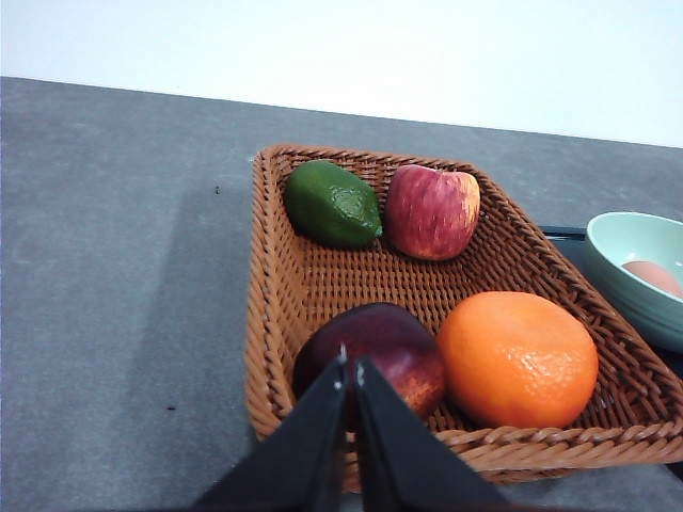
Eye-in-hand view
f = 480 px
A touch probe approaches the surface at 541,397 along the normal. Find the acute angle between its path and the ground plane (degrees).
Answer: 30 deg
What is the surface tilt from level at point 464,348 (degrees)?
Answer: 52 deg
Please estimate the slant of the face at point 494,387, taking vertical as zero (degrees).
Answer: 23 deg
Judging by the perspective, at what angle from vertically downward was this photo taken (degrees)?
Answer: 58 deg
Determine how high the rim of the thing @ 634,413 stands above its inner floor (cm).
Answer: 5.6 centimetres
